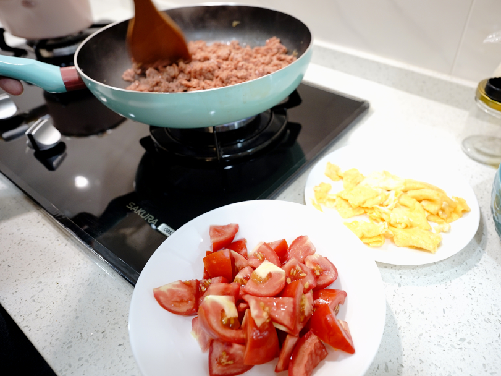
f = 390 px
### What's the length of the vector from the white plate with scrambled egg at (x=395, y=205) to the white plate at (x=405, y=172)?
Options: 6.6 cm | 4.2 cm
6.6 cm

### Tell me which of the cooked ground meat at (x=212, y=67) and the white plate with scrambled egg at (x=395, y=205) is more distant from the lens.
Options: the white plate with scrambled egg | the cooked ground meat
the cooked ground meat

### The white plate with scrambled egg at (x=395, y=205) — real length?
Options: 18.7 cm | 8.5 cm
18.7 cm

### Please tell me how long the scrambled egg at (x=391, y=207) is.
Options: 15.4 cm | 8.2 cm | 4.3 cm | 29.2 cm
15.4 cm

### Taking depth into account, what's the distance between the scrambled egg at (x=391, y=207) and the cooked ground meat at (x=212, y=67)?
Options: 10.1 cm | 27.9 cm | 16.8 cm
27.9 cm

